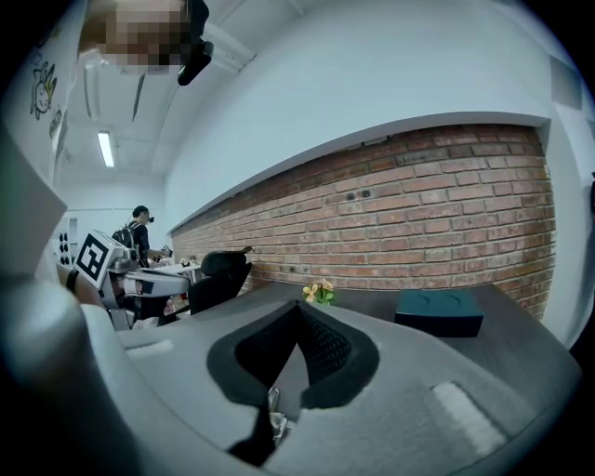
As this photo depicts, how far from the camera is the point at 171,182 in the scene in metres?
2.22

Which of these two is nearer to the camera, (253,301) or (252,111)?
(253,301)

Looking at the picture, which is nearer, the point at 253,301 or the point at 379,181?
the point at 379,181

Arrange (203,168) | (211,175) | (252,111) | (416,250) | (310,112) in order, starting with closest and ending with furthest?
(416,250) < (310,112) < (252,111) < (211,175) < (203,168)

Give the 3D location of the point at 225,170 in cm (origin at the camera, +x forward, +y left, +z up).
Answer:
(95.3, 55.2, 47.4)

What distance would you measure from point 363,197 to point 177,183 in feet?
9.18

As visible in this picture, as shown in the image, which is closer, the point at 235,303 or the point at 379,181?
the point at 379,181

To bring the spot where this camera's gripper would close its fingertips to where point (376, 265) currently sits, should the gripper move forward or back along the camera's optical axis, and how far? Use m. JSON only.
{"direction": "forward", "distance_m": 0.464}

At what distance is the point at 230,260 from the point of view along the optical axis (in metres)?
0.72

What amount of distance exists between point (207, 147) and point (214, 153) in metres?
0.23

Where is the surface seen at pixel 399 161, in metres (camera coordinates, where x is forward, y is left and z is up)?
(0.482, -0.428, 0.302)

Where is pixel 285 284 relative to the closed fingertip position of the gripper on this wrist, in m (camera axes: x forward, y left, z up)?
(0.729, 0.067, -0.263)

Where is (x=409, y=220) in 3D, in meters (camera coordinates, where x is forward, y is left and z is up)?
(0.485, -0.455, 0.049)

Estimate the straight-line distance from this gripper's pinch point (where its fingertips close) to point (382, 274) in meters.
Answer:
0.60

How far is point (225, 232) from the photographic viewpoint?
1240 mm

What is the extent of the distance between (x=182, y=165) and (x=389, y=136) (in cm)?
259.0

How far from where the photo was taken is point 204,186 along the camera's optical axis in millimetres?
1189

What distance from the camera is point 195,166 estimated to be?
1.35m

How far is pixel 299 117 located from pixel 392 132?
430 mm

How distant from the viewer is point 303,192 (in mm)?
750

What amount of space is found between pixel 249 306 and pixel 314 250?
42.2cm

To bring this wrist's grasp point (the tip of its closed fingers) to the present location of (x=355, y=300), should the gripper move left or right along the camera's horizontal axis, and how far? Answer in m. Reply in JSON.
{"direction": "right", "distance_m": 0.245}

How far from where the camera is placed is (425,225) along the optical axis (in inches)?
17.68

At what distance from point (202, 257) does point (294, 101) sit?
1.94m

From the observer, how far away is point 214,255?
0.65 meters

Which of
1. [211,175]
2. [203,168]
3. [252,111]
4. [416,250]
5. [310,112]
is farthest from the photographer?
[203,168]

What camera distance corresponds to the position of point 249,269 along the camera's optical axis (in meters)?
1.00
